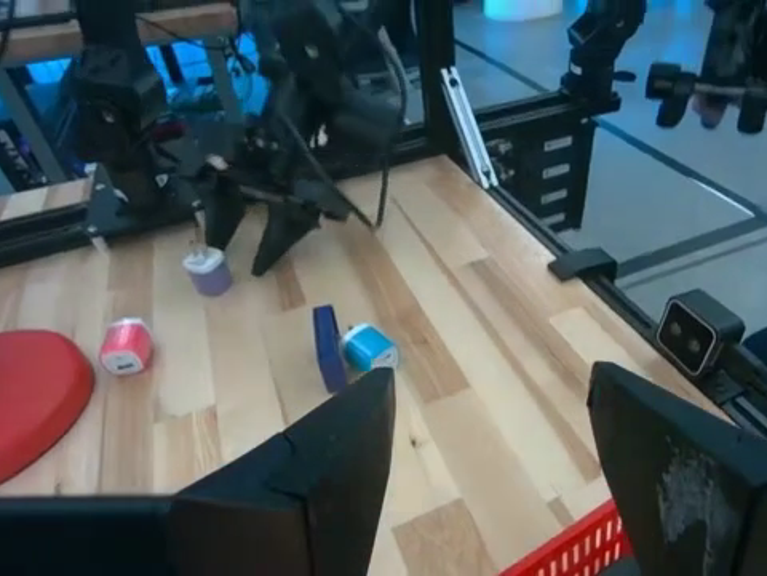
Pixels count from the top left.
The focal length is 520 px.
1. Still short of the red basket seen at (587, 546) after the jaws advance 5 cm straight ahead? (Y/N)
Y
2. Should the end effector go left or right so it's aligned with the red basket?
right
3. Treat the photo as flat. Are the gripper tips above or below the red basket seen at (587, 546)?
above
